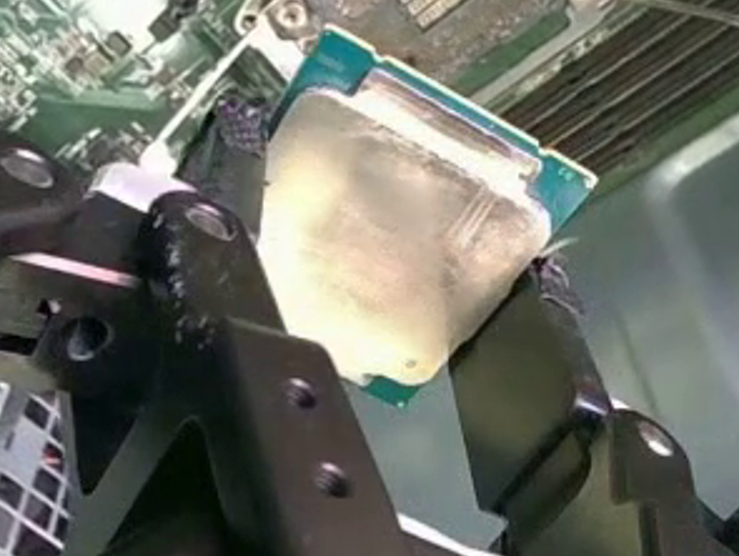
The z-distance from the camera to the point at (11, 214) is 95 mm.
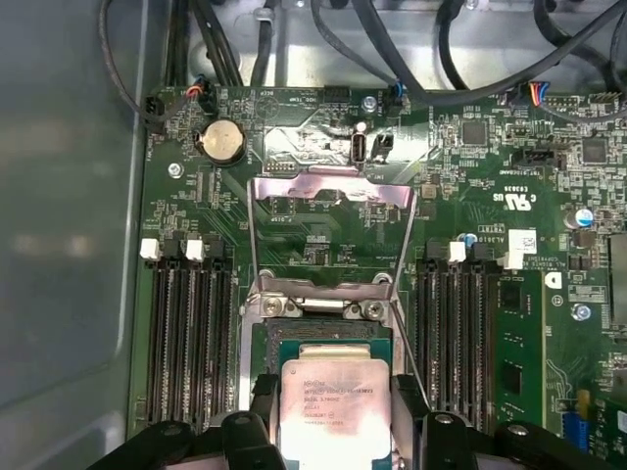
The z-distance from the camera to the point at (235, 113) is 194 mm.
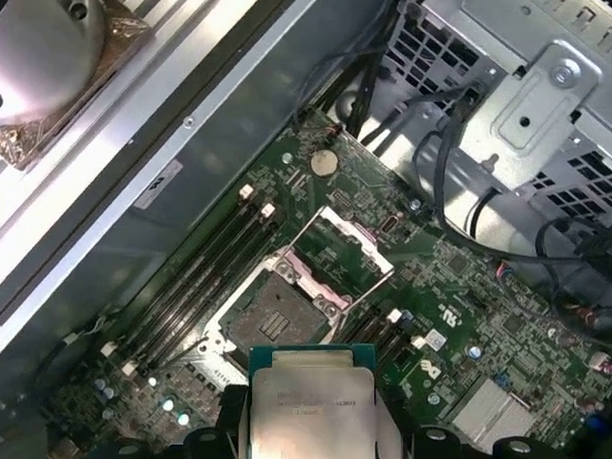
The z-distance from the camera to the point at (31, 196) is 347 mm.
